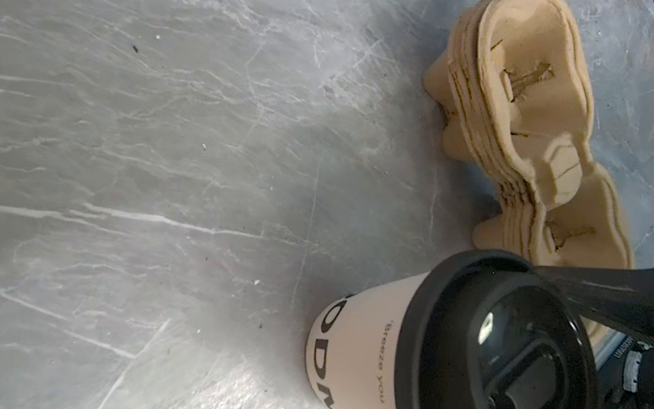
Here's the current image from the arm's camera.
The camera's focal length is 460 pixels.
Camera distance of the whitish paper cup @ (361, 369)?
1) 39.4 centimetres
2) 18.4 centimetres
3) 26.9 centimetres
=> 2)
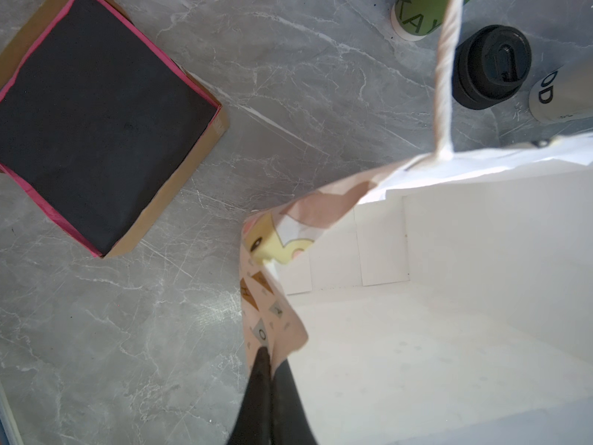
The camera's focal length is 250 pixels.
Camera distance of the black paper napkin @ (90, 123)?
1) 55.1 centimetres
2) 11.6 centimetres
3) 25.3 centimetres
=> 3)
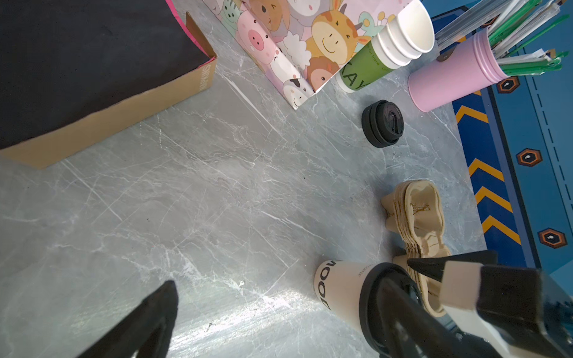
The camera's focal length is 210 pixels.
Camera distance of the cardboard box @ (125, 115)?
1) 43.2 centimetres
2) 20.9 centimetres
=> 2)
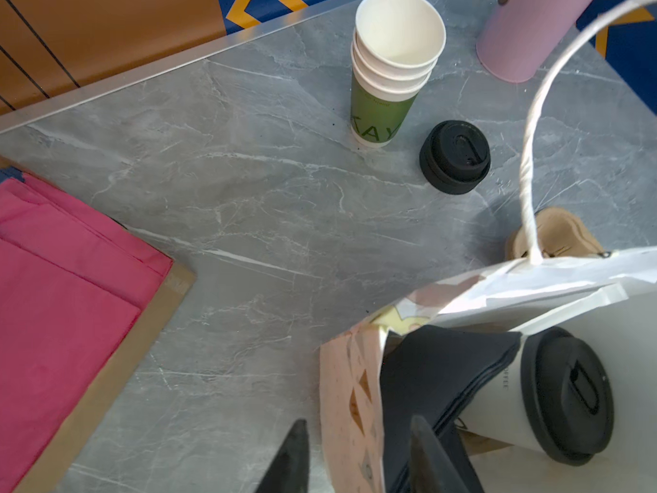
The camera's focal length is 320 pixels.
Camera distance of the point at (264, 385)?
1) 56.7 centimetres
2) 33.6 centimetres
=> 2)
